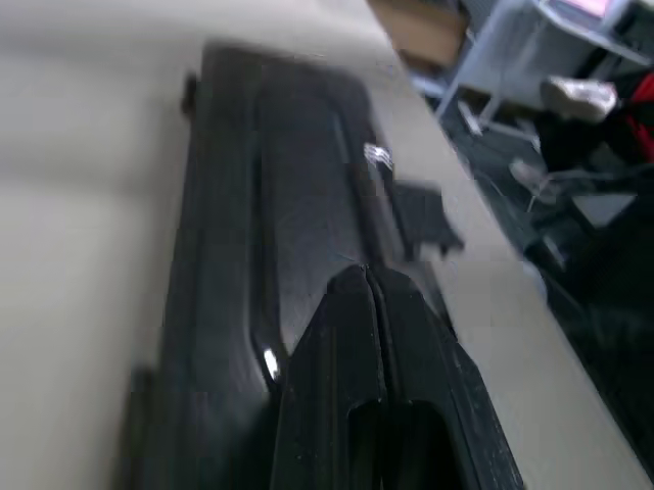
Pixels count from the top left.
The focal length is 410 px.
What's the z-distance of point (608,408) from the camera, in m?
0.162
Is it point (131,298) or point (607,425) that's closer to the camera?
point (131,298)
how far away is the screwdriver bit case at (255,306) from the camera in this shot
I need it in m.
0.103
Measure the screwdriver bit case at (255,306) to point (206,324), straight line. I need it in m.
0.013
What distance is there between point (302,191) and point (143,238), in m?
0.054
Guess how far point (143,238) is from the lens. I need it in m.
0.130
Report the depth value at point (206,324). I need it in m.
0.097
